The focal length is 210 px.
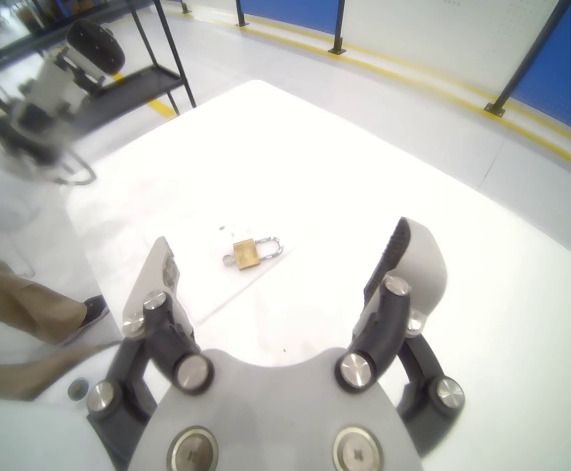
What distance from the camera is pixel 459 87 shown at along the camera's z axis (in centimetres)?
151.7

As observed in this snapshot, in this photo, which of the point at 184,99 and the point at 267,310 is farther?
the point at 184,99

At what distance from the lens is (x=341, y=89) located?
165.7 cm

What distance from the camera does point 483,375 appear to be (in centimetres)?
24.2

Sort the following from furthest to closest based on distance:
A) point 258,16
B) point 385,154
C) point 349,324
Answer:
point 258,16
point 385,154
point 349,324

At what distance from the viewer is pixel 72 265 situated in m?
1.017

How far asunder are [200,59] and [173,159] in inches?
90.72

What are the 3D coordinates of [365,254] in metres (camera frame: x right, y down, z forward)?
(0.132, 0.050, 0.334)

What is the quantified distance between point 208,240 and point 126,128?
1.759m

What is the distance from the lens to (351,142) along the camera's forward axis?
465 millimetres

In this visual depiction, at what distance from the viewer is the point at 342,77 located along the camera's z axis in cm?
173.2

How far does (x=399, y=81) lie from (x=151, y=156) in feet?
6.316

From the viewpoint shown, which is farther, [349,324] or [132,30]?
[132,30]

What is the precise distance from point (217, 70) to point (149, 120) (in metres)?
0.855

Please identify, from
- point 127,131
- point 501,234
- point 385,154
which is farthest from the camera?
point 127,131

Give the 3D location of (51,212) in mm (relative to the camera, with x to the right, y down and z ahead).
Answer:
(-1379, -54, 1202)

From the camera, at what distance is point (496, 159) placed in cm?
119.1

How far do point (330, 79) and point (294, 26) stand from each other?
0.962 m

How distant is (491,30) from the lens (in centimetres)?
118.3

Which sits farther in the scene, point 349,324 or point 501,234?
point 501,234

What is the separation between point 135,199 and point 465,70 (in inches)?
85.89

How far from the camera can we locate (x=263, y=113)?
0.540m

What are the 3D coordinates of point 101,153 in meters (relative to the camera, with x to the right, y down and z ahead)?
(-1.273, -0.488, 1.462)
